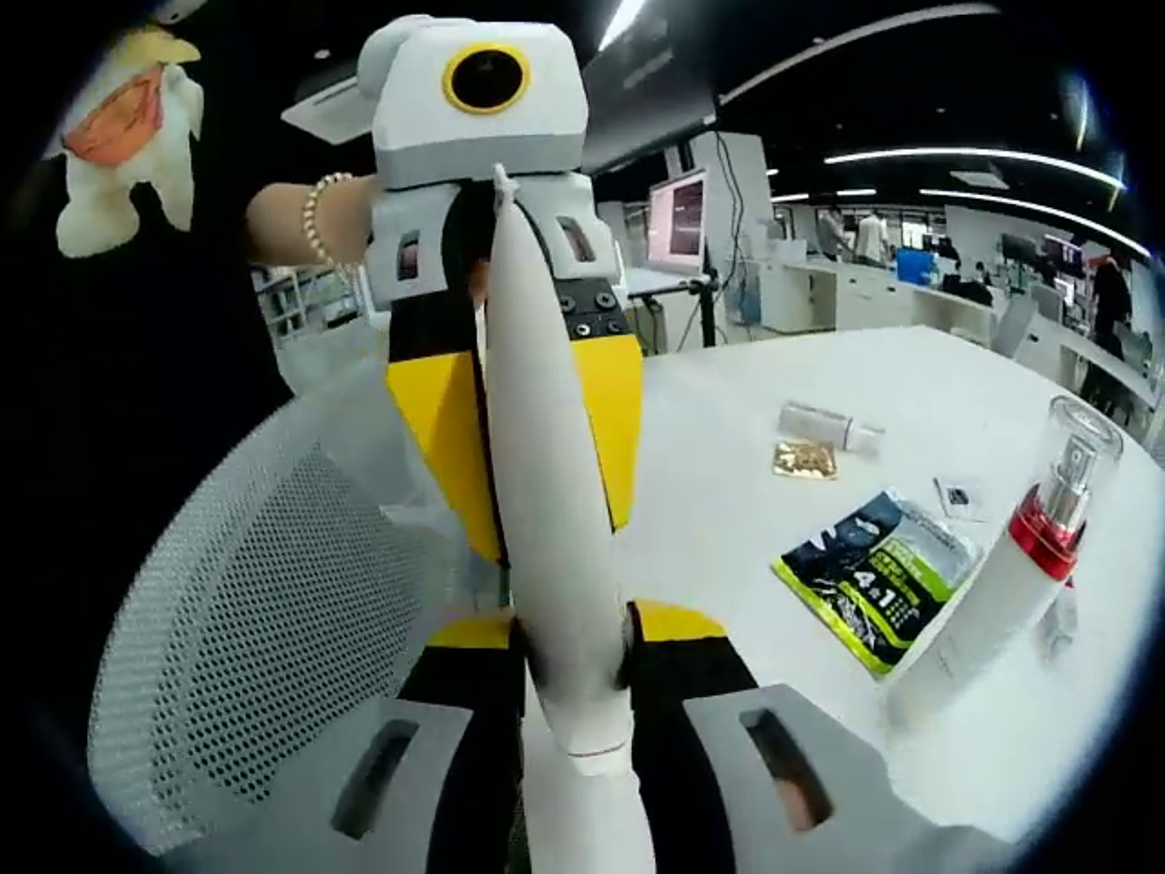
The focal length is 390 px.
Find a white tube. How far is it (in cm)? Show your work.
Position in the image: (552, 499)
Opposite edges: (495, 479), (597, 461)
Apparent span = √((597 − 495)² + (479 − 461)²) = 104 px
True span ≈ 2.0 cm
Distance from the camera = focal length × true span / apparent span = 390 × 2.0 / 104 = 7.5 cm
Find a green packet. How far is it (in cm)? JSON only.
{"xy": [880, 572], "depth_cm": 18.8}
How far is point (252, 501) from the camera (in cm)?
15.0
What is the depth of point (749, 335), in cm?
347.6
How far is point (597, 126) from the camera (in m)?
0.76
